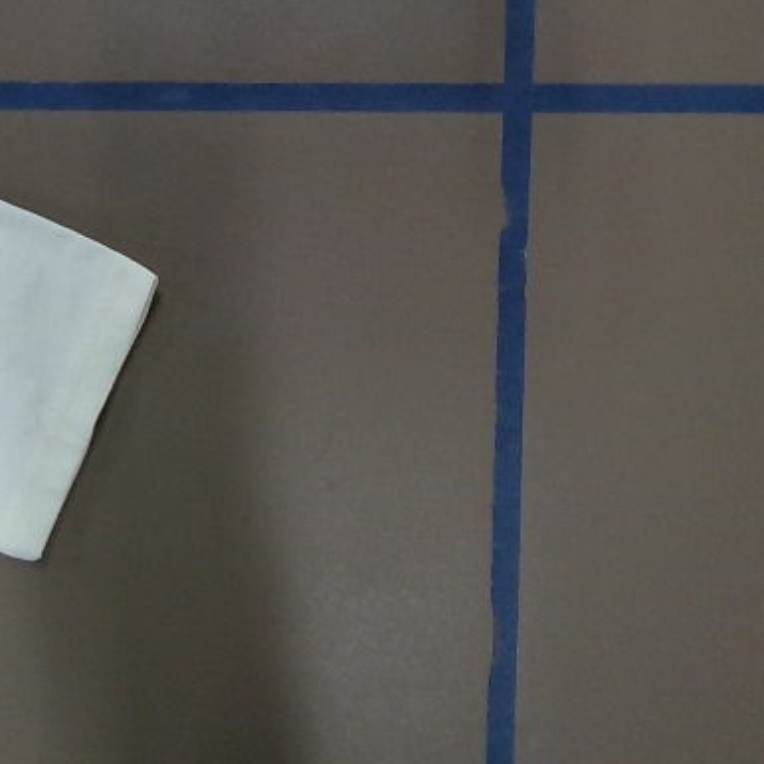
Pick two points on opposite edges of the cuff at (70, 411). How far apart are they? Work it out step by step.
Physical size ≈ 11.7 cm
Endpoints: (8, 555), (136, 263)
Size in pixels = √((136 − 8)² + (555 − 263)²) = 319 px
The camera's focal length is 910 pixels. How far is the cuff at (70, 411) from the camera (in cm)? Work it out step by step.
Depth = focal length × physical size ÷ size in pixels = 910 × 11.7 ÷ 319 = 33.4 cm
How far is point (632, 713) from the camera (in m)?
0.33
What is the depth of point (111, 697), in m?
0.34
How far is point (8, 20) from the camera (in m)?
0.33
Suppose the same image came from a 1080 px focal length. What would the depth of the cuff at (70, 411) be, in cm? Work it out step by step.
Depth = focal length × physical size ÷ size in pixels = 1080 × 11.7 ÷ 319 = 39.6 cm
